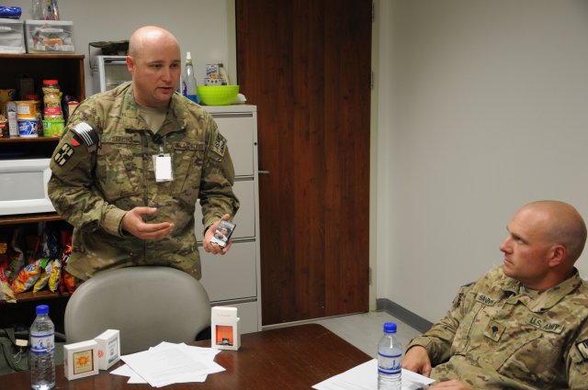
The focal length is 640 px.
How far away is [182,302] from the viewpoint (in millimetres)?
2238

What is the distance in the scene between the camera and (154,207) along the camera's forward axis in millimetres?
2461

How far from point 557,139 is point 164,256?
2.01 metres

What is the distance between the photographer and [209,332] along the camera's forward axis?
2209 millimetres

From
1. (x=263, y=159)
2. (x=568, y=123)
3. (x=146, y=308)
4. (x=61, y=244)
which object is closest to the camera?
(x=146, y=308)

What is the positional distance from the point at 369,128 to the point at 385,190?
48cm

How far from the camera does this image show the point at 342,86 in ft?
14.8

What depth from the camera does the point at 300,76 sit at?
437 centimetres

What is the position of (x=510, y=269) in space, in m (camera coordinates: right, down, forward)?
(0.69, 0.24, 2.03)

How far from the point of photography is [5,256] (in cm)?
360

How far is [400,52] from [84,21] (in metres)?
2.11

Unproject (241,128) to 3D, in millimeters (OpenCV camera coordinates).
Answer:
(-319, -405, 3848)

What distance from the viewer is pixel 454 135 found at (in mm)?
3957

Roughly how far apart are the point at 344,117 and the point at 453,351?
2.64m

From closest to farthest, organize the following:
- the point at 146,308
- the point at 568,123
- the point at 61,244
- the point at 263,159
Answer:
the point at 146,308 → the point at 568,123 → the point at 61,244 → the point at 263,159

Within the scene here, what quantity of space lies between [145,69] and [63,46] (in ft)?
4.26

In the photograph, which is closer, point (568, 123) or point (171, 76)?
point (171, 76)

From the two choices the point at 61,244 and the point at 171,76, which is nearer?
the point at 171,76

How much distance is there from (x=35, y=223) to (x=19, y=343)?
181cm

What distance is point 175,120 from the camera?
2.52m

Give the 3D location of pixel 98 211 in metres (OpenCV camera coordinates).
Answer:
(-0.72, 0.06, 2.35)

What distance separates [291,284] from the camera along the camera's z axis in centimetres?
458

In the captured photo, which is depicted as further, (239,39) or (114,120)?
(239,39)
